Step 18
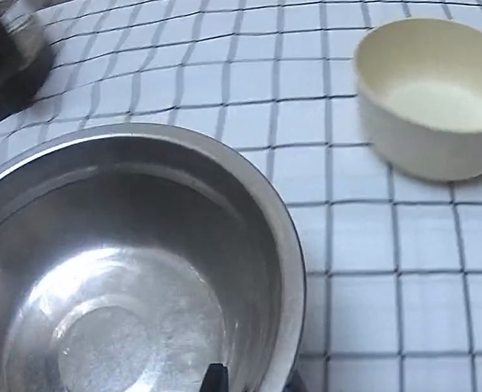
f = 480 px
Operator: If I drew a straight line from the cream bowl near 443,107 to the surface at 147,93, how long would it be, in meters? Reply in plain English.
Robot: Taking depth into account, the cream bowl near 443,107 and the surface at 147,93 are 0.233 m apart.
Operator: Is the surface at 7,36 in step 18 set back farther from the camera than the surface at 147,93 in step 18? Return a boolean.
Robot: False
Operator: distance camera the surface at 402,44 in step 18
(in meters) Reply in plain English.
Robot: From where the picture was taken, the surface at 402,44 in step 18 is about 0.305 m away.
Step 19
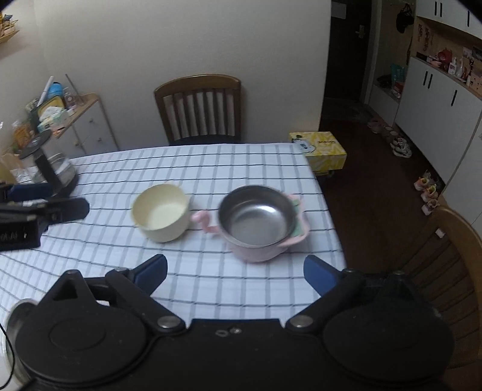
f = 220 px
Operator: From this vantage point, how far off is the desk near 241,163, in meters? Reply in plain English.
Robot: The picture puts the desk near 241,163 at a depth of 0.553 m.
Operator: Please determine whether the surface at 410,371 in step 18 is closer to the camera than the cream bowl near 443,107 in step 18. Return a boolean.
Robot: True
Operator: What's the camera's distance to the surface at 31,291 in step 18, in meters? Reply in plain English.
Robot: The distance from the camera to the surface at 31,291 in step 18 is 0.208 m.
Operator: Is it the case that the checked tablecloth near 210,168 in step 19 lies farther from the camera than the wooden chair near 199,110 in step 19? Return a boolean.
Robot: False
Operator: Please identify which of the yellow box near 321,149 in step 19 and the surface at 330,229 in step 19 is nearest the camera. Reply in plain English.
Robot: Of the yellow box near 321,149 in step 19 and the surface at 330,229 in step 19, the lower depth value goes to the surface at 330,229 in step 19.
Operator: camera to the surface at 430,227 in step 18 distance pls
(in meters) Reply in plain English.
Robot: The surface at 430,227 in step 18 lies at roughly 0.266 m from the camera.
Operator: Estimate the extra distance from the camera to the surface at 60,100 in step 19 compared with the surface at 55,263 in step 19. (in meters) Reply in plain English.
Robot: The offset in depth of the surface at 60,100 in step 19 relative to the surface at 55,263 in step 19 is 0.472 m.
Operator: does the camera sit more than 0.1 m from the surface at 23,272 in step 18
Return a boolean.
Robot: True
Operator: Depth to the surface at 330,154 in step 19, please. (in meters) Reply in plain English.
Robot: Seen from the camera, the surface at 330,154 in step 19 lies at a depth of 1.118 m.
